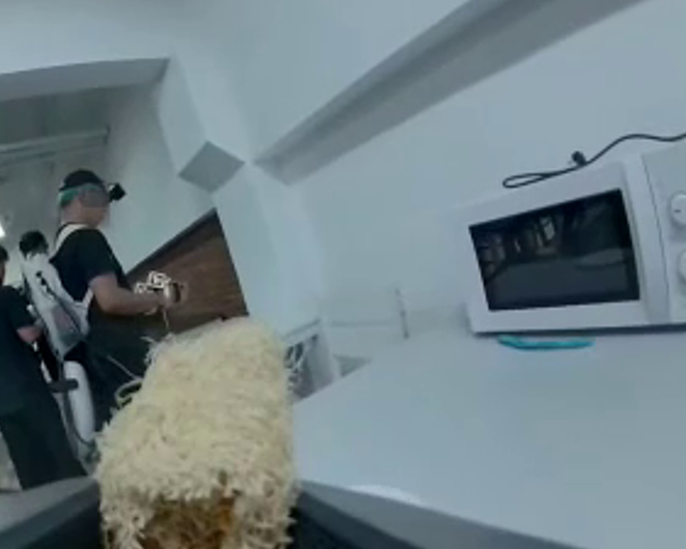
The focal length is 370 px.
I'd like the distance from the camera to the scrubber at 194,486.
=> 0.07 metres
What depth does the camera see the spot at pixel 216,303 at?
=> 2.60 metres
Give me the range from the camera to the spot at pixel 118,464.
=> 0.07 metres
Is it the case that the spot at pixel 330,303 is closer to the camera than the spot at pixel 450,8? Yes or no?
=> no
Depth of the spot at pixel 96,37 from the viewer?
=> 1.26 metres
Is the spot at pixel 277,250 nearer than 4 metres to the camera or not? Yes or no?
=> yes
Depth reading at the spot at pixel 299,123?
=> 1.38 metres
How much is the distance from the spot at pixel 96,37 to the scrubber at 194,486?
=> 1.93 metres
